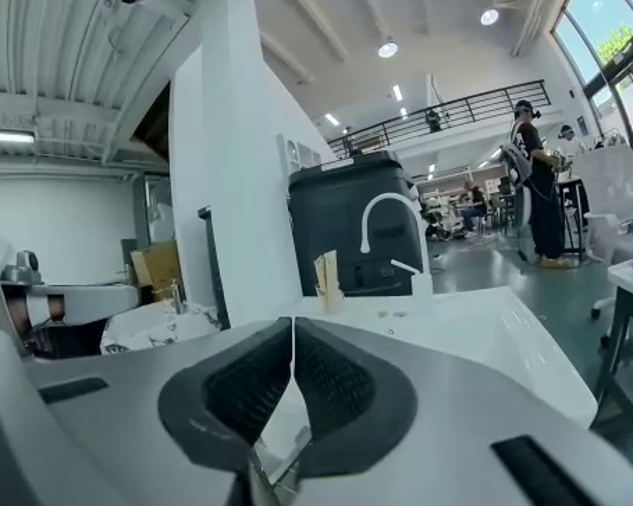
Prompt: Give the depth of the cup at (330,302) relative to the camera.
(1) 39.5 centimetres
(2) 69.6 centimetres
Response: (2) 69.6 centimetres

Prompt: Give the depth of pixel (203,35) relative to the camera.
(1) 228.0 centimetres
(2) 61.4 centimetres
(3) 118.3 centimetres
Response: (2) 61.4 centimetres

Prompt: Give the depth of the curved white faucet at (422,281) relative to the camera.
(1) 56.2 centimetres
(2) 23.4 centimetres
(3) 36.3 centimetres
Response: (1) 56.2 centimetres

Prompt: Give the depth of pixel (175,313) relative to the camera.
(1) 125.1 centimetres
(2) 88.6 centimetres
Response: (2) 88.6 centimetres

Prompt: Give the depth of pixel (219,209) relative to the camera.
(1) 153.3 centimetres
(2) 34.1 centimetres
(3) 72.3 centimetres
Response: (3) 72.3 centimetres

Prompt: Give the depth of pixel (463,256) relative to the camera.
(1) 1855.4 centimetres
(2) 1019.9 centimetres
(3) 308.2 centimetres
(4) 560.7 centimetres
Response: (3) 308.2 centimetres

